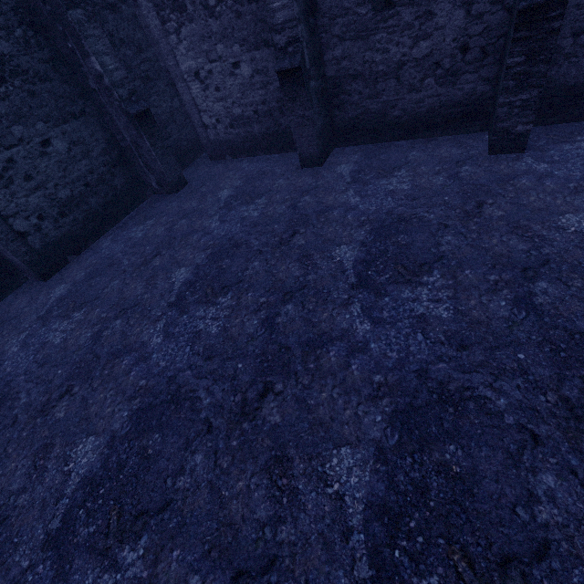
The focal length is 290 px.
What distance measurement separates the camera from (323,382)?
355 cm

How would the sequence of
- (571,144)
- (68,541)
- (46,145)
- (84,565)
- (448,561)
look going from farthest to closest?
(46,145) > (571,144) > (68,541) > (84,565) > (448,561)

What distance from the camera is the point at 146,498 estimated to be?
3164 millimetres

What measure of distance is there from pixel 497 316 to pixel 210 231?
5.83 m

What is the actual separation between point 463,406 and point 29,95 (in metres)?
10.2

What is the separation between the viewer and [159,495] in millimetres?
3150

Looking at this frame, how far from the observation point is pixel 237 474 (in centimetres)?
309

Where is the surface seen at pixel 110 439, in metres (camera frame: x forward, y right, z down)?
(3.78, -2.34, 1.91)

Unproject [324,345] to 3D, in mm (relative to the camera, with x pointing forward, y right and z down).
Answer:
(3908, 434, 714)

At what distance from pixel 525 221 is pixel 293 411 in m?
4.49

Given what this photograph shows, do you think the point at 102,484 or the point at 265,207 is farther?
the point at 265,207

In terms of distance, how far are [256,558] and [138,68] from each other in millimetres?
11730

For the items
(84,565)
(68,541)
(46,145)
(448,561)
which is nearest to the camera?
(448,561)

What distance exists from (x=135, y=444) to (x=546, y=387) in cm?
463

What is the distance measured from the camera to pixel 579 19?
199 inches

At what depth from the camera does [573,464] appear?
2.46 meters

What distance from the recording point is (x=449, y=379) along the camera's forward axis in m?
3.19

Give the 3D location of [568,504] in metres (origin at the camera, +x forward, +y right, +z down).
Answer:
(2.31, 2.18, 1.68)

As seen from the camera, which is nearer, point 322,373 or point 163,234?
point 322,373

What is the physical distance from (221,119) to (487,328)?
9.28 meters

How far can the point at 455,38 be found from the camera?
19.1ft

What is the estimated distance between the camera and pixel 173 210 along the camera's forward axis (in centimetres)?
833

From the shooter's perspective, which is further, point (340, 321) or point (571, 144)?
point (571, 144)
